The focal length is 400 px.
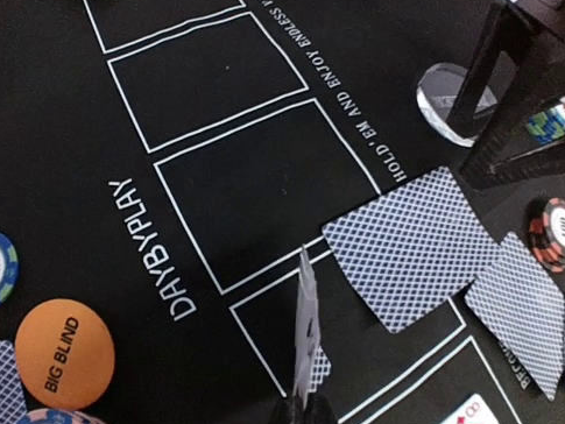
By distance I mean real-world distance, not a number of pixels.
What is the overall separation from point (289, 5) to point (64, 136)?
16.4cm

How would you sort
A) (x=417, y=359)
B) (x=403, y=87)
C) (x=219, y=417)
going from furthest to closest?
(x=403, y=87) > (x=417, y=359) > (x=219, y=417)

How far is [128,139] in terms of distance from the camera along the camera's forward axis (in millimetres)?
188

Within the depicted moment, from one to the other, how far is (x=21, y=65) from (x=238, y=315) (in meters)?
0.193

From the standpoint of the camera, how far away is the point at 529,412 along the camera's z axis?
0.170m

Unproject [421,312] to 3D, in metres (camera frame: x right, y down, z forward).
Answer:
(0.063, 0.047, 0.171)

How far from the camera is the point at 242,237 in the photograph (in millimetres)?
181

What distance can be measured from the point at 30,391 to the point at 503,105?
23.2cm

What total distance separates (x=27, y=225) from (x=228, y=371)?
117 millimetres

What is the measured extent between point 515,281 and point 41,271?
244mm

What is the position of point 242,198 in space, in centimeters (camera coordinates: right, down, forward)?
(-1.9, -0.6, 18.8)

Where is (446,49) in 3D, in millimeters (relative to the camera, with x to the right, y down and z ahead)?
(117, -118, 253)

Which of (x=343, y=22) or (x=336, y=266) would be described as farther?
(x=343, y=22)

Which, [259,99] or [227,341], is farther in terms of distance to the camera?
[259,99]

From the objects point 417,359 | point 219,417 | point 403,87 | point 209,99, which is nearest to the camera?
point 219,417

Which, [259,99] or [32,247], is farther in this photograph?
[259,99]

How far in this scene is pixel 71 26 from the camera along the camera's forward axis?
0.208 m

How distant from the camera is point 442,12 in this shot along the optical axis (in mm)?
270

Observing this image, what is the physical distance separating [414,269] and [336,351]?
0.056 meters

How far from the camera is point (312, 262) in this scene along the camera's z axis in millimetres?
182

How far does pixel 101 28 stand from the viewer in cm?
21.0

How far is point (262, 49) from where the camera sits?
22.2cm

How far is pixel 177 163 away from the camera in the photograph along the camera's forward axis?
0.188 metres
